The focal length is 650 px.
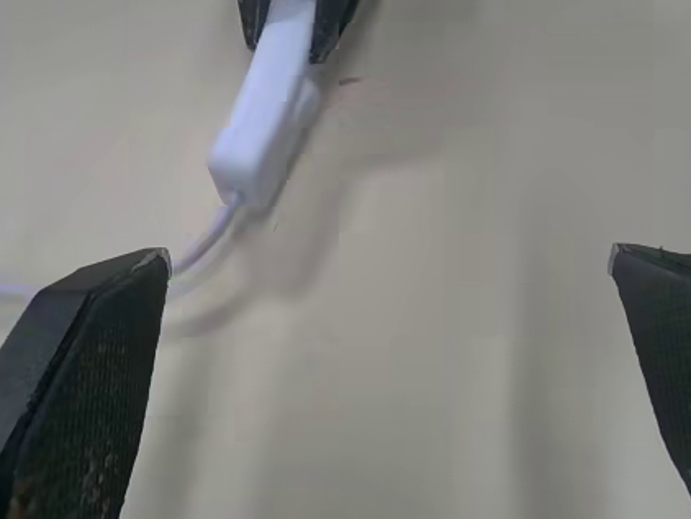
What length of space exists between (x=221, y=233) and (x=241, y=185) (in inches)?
1.03

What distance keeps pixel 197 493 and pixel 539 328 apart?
0.088 metres

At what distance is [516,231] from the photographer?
169 millimetres

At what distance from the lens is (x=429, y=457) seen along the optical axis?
14.8 centimetres

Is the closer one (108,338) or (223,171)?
(108,338)

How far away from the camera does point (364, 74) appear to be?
0.200 meters

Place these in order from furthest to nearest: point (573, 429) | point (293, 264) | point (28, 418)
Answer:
point (293, 264) → point (573, 429) → point (28, 418)

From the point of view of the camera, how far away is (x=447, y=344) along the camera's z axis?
15.8 cm

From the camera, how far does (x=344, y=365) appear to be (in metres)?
0.159

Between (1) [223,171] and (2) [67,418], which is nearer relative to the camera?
(2) [67,418]

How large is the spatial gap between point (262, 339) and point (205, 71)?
0.320 feet

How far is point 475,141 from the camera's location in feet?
0.601

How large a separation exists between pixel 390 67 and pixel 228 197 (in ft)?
0.238

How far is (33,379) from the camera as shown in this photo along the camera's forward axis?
65 millimetres

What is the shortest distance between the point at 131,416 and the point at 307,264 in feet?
0.303

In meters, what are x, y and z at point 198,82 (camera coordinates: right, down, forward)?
(-0.048, -0.058, 0.208)

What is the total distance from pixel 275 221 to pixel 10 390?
0.388 feet

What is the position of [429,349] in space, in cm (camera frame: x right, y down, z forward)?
(2.0, 2.1, 15.8)

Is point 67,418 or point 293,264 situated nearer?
point 67,418

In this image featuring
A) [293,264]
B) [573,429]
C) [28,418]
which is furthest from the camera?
[293,264]

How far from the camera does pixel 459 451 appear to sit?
0.147m

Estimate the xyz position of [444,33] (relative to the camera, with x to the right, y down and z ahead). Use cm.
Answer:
(3.2, -7.3, 20.3)

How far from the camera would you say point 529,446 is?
0.146m
